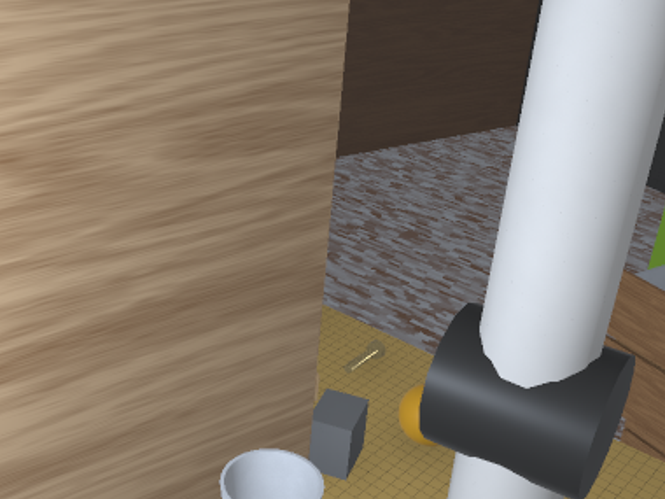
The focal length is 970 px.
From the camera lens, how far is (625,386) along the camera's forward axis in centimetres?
64.5

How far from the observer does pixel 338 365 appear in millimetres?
1014

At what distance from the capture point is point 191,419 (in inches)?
28.71

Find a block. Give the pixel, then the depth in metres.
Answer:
[338,433], 0.832 metres

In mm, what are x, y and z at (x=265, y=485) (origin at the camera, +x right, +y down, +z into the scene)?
(-53, 185, 749)

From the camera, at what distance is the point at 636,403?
200.2 cm

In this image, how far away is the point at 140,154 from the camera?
0.605 m

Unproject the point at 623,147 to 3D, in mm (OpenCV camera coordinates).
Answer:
(157, -55, 541)

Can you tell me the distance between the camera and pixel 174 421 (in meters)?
0.718

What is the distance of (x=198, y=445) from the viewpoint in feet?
2.447

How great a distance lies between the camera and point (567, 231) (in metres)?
0.562
